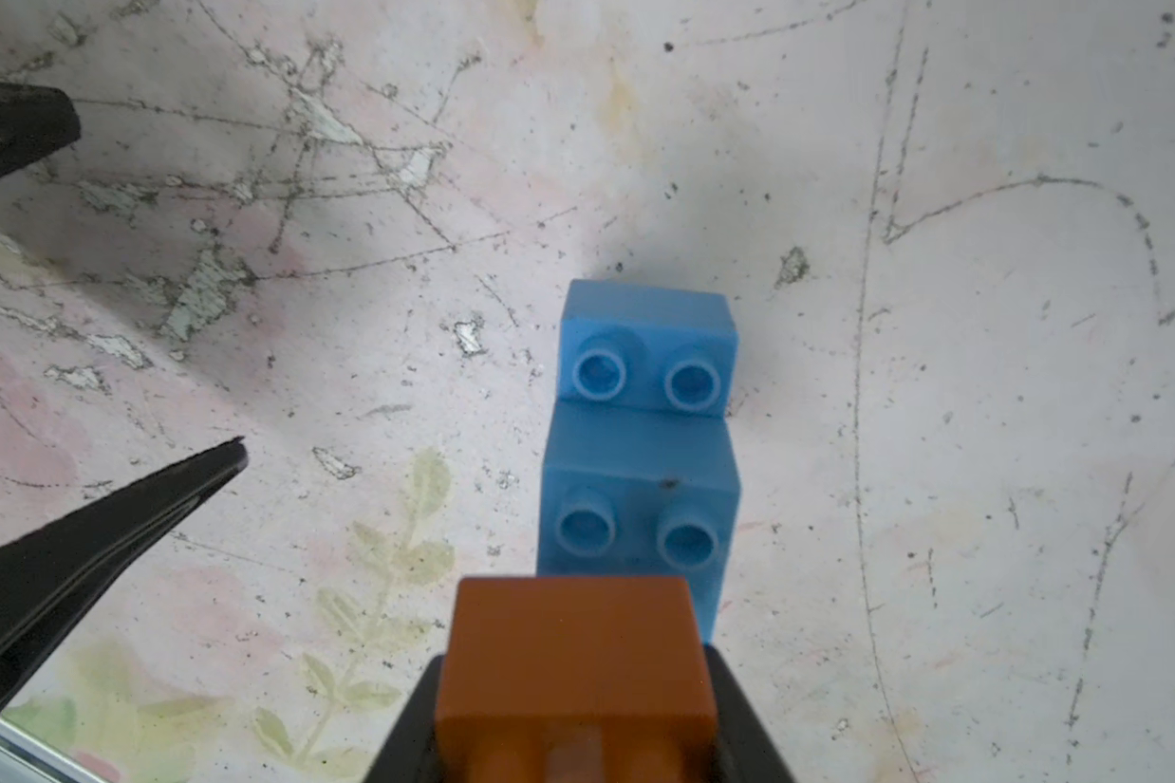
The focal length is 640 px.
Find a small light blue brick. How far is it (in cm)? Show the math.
Location: (638, 477)
Edges: (541, 495), (731, 532)
Apparent span = √((731 - 541)² + (532 - 495)²) = 194 px
Real span ≈ 3.1 cm
Distance = focal length × real span / apparent span = 640 × 3.1 / 194 = 10.2 cm
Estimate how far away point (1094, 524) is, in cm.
18.2
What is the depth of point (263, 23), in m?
0.156
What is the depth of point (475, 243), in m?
0.171
